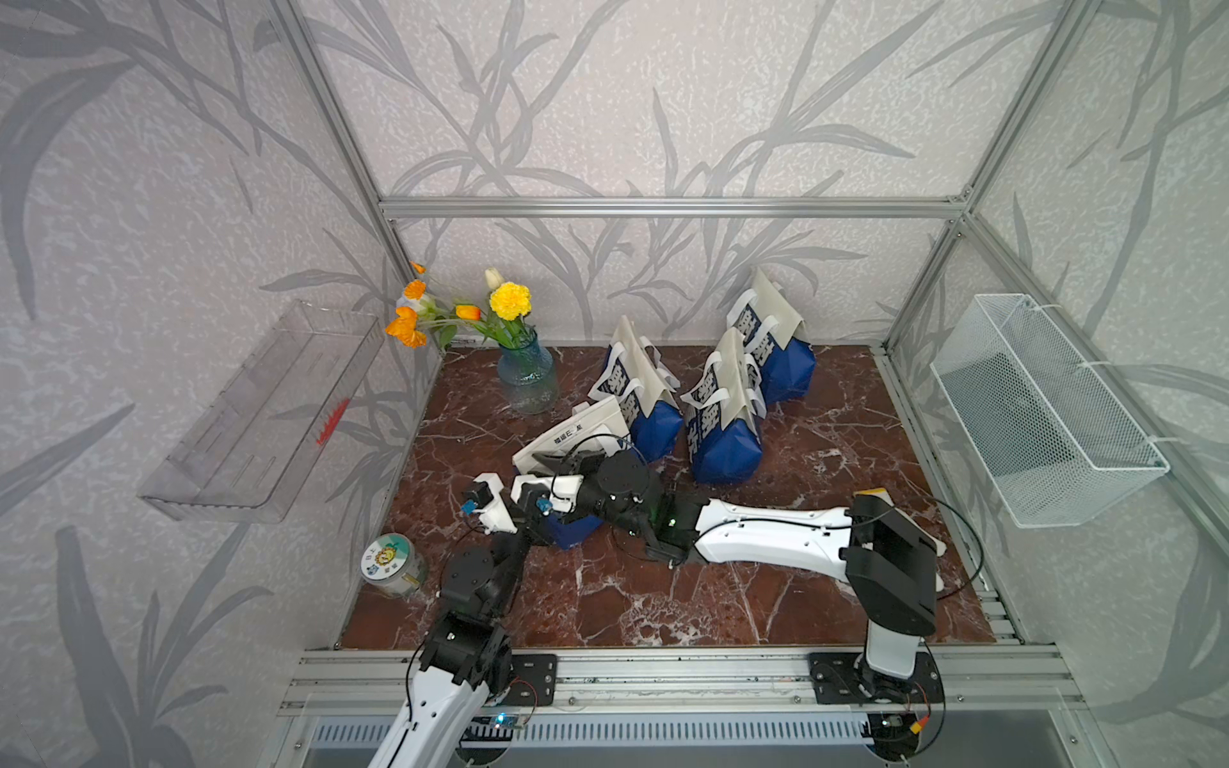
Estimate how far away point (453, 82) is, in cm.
80.8
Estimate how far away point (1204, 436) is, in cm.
57.8
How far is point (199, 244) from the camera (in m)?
0.602
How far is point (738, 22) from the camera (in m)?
0.749
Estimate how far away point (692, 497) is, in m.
0.611
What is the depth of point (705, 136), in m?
0.879
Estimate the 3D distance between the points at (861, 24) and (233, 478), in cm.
113.2
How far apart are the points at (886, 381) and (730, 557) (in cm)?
81.7
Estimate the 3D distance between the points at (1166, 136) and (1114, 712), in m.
0.813
